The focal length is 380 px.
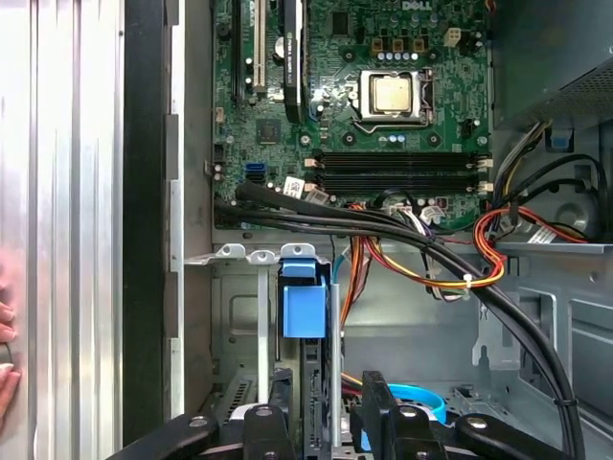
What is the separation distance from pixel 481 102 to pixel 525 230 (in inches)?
4.74

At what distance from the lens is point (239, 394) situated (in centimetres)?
30.3

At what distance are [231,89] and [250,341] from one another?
0.735ft

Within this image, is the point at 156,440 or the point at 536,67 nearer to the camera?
the point at 156,440

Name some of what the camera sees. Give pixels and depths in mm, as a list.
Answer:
- disk (306,316): 191 mm

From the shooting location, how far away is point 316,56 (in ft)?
1.099

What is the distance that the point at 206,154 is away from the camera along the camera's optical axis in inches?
12.20

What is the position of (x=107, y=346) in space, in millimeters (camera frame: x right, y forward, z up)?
(-185, 348, -103)

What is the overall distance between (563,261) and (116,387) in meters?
0.379

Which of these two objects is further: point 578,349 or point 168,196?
point 578,349

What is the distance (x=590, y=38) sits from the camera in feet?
0.741

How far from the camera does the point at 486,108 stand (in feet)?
1.104

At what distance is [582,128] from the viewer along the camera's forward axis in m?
0.342

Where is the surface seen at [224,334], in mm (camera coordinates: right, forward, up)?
(-74, 341, -90)

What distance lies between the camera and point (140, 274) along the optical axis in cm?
17.4

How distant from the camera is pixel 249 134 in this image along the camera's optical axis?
0.332 meters

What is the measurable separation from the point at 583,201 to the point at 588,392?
7.63 inches

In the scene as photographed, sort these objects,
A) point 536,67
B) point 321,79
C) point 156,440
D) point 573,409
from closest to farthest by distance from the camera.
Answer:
point 156,440 < point 573,409 < point 536,67 < point 321,79
